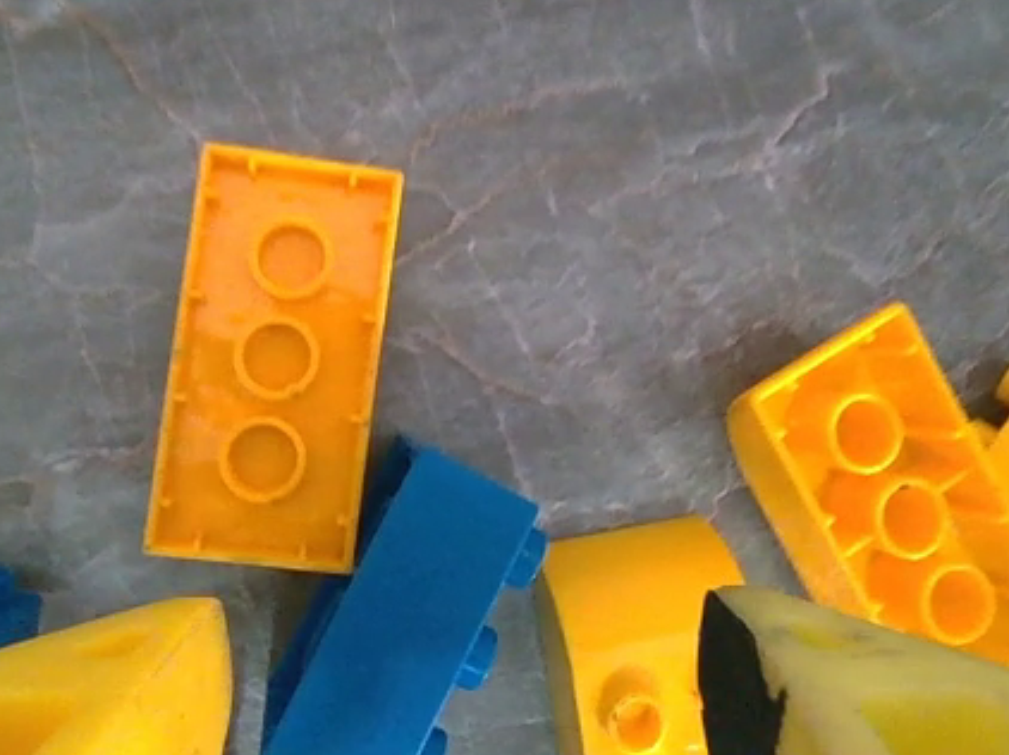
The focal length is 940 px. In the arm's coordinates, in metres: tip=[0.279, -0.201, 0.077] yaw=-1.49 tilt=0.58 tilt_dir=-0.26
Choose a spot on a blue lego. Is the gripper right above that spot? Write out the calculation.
Blue lego: at (393, 634)
Where the gripper would land: (407, 569)
Error right in the image ≈ -0.002 m
Error up in the image ≈ -0.009 m
Image right, in the arm's axes = (cos(yaw), sin(yaw)) = (cos(-1.49), sin(-1.49)) = (0.081, -0.997)
Image up, in the arm's axes = (-sin(yaw), cos(yaw)) = (0.997, 0.081)
Move = error right * image right + error up * image up = -0.002 * (0.081, -0.997) + (-0.009) * (0.997, 0.081) = (-0.009, 0.001) m
Goal = tip + move = (0.279, -0.201) + (-0.009, 0.001) = (0.270, -0.200) m
Distance to move = sqrt((-0.009)^2 + 0.001^2) = 0.009 m
Lined up (within 0.02 m)? 0.009 < 0.02, so yes
